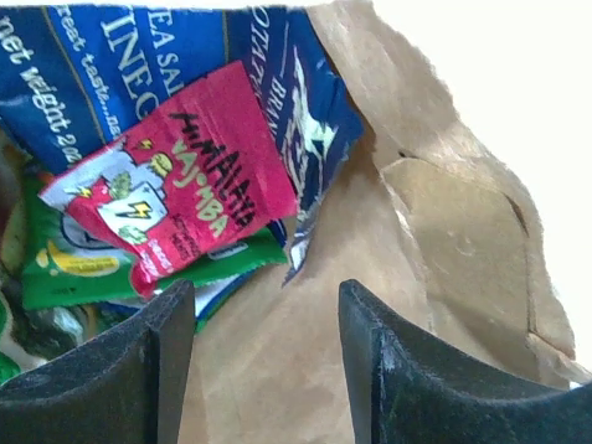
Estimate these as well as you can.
depth offset pixel (279, 284) relative to pixel (112, 345) ... 7 in
which nearer pixel (8, 102) vs pixel (227, 61) ... pixel (8, 102)
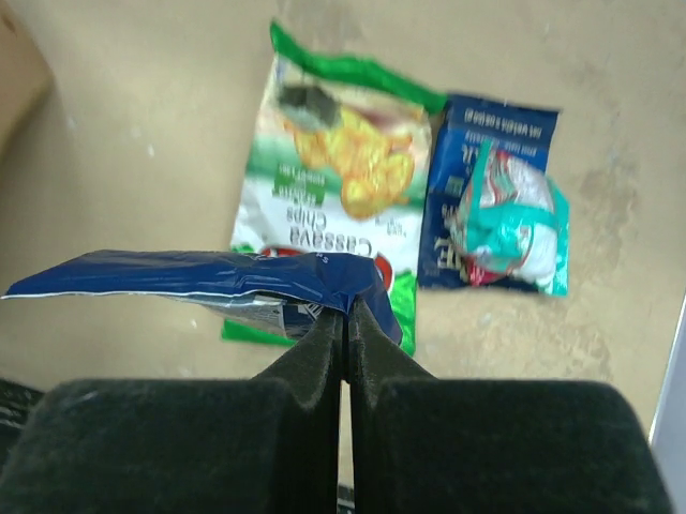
depth offset pixel (488, 346) relative to pixel (367, 284) ... 12 in
which nearer pixel (62, 181) vs pixel (342, 363) ... pixel (342, 363)
